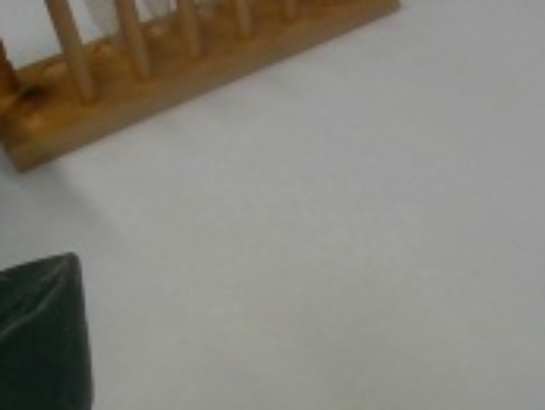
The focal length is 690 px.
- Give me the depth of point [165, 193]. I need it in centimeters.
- Close to 31.9 centimeters.
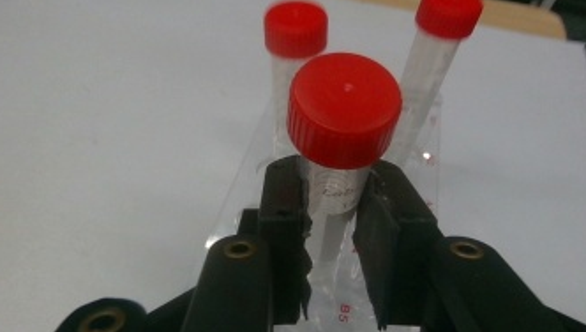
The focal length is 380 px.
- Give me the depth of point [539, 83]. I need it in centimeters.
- Close to 30.3 centimeters.
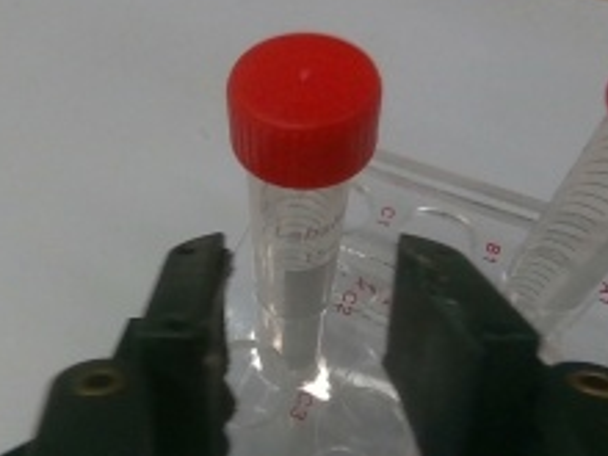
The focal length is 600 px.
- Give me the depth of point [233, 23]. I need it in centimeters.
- Close to 29.1 centimeters.
